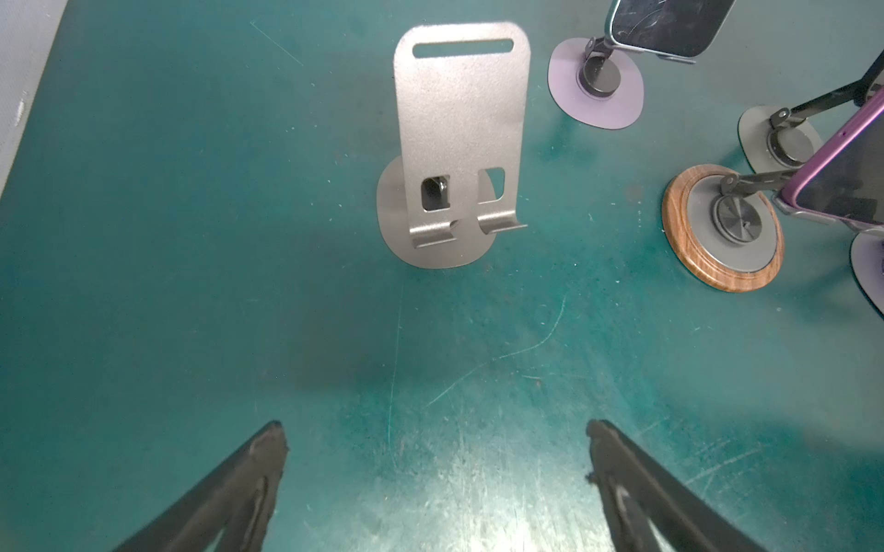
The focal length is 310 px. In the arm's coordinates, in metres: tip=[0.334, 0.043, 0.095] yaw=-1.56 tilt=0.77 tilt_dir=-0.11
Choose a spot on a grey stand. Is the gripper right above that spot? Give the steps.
Grey stand: at (462, 96)
Spot straight below the gripper: (417, 410)
Gap right in the image ≈ 0.012 m
Gap up in the image ≈ 0.124 m
Image right, in the arm's axes = (cos(yaw), sin(yaw)) = (cos(-1.56), sin(-1.56)) = (0.011, -1.000)
Image up, in the arm's axes = (-sin(yaw), cos(yaw)) = (1.000, 0.011)
Move = gap right · image right + gap up · image up = 0.012 · (0.011, -1.000) + 0.124 · (1.000, 0.011) = (0.124, -0.011) m
New position = tip + move = (0.334, 0.043) + (0.124, -0.011) = (0.458, 0.032) m
Length of the move = √(0.124² + (-0.011)²) = 0.124 m
Lined up (within 0.02 m)? 0.124 ≥ 0.02, so no
